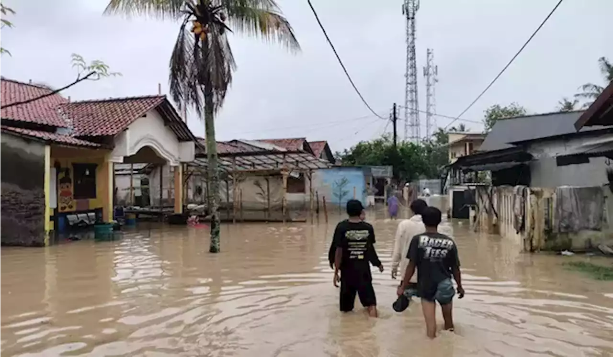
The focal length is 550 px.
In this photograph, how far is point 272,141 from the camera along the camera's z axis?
126 feet

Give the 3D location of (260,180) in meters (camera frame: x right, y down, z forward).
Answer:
(-2.48, 0.09, 29.73)

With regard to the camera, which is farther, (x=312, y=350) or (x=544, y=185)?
(x=544, y=185)

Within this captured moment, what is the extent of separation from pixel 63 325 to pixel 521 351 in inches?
206

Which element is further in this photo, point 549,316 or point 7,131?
point 7,131

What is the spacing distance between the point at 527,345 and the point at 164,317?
4317 millimetres

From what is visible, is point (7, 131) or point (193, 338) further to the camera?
point (7, 131)

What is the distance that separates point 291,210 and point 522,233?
18.9 m

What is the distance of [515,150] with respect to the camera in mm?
17359

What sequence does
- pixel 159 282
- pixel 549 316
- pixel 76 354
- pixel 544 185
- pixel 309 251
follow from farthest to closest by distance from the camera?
pixel 544 185, pixel 309 251, pixel 159 282, pixel 549 316, pixel 76 354

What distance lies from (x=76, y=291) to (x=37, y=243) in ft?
24.7

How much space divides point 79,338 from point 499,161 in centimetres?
1490

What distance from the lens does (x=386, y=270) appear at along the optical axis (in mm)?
10875

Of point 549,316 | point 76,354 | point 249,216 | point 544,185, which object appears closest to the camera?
point 76,354

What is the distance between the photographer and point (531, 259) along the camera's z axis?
11.8 m

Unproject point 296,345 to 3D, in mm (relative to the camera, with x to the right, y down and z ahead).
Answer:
(-103, 1757, 5828)

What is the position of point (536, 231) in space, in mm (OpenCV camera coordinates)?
(5191, 1196, 12516)

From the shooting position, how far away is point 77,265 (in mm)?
11852

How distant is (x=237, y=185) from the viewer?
2822cm

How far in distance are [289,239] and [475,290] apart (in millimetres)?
8928

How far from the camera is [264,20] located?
14195mm

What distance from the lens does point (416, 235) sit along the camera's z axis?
6.05 meters

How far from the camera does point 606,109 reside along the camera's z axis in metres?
9.91
